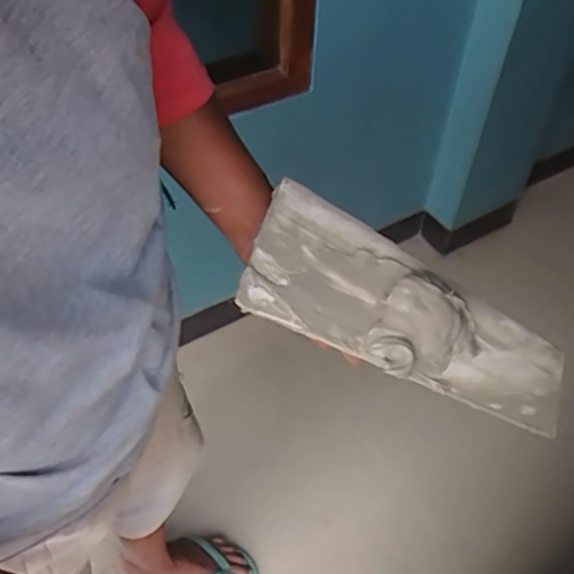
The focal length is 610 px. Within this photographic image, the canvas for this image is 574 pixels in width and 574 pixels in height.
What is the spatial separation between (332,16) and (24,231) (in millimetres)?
1527

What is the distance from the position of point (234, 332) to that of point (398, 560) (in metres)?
0.634

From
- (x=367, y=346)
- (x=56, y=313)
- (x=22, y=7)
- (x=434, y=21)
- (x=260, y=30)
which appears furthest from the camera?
(x=434, y=21)

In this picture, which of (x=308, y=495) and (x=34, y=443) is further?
(x=308, y=495)

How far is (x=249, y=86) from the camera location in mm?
1240

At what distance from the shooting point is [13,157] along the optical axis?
242 mm

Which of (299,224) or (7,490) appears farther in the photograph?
(299,224)

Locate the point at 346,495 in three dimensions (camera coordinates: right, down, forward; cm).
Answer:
(13.2, 46.6, 136.8)

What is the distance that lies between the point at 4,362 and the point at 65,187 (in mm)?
83

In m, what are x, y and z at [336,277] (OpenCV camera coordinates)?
(0.037, -0.007, 0.469)

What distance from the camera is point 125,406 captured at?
0.441 metres

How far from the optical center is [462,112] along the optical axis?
5.367 feet

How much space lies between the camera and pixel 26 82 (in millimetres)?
240

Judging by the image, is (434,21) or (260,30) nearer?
(260,30)

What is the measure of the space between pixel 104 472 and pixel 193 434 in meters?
0.421

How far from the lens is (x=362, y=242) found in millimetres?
488

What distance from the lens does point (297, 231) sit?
0.468 m

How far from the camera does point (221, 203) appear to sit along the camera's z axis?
20.38 inches

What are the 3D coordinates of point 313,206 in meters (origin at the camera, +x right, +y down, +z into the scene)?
(0.021, -0.063, 0.481)

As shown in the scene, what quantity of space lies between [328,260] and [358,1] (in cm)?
132.3

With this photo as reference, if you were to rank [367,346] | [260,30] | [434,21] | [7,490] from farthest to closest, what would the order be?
[434,21] > [260,30] > [367,346] > [7,490]

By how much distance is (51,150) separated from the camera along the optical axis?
0.837 ft

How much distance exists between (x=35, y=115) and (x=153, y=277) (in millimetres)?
163
